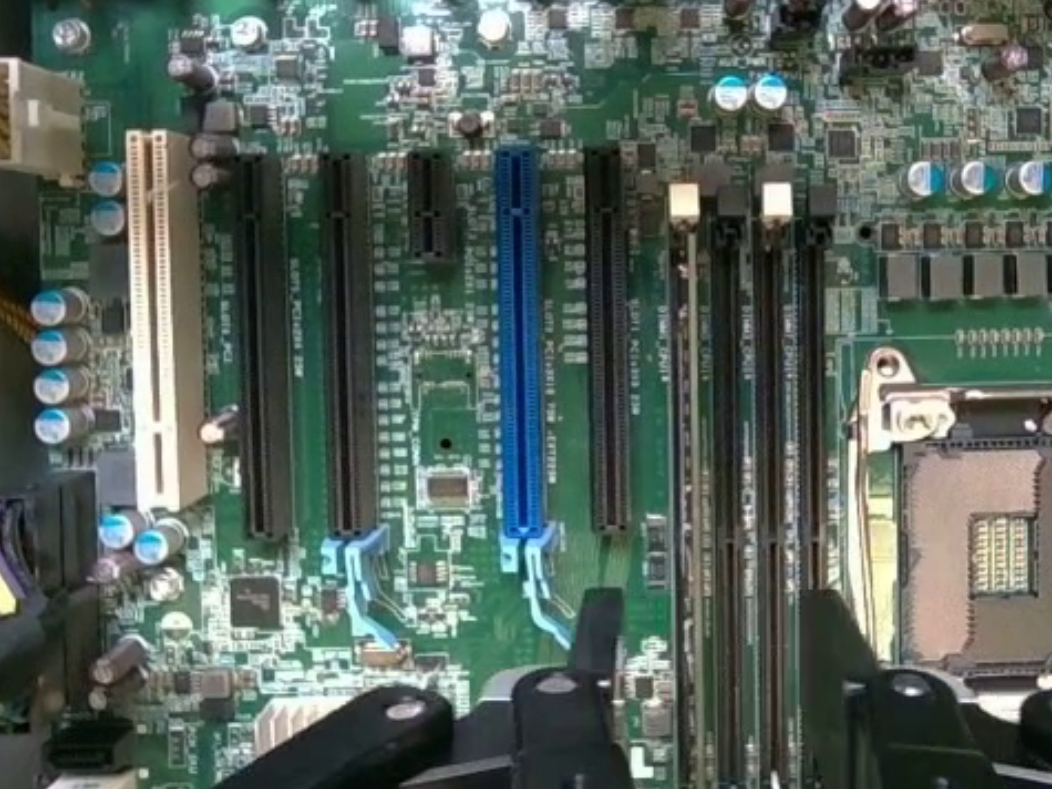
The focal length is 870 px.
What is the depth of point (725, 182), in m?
0.203
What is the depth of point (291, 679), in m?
0.212
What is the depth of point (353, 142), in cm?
20.9
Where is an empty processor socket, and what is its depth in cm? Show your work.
Pixel: (1004, 524)
Edges: (1001, 448), (1001, 674)
Size in pixels = 674 − 448 = 226 px
Real size ≈ 5.6 cm
Depth = focal length × real size ÷ size in pixels = 870 × 5.6 ÷ 226 = 21.6 cm
